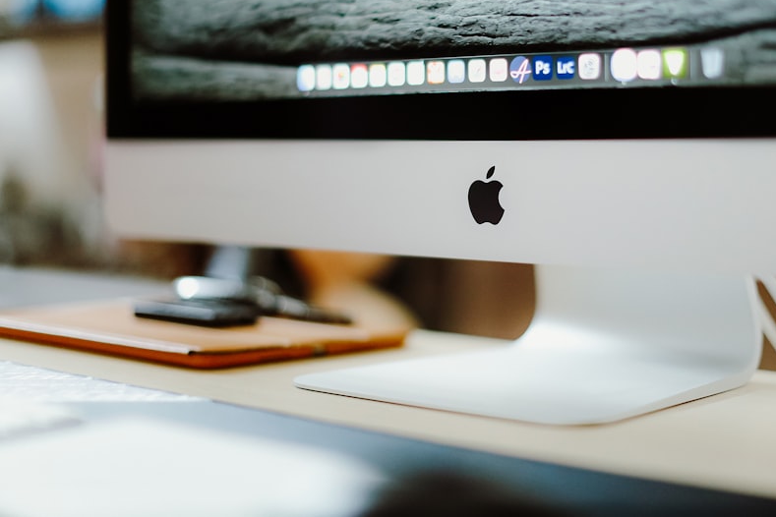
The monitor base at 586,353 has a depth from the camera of 79.9 cm.
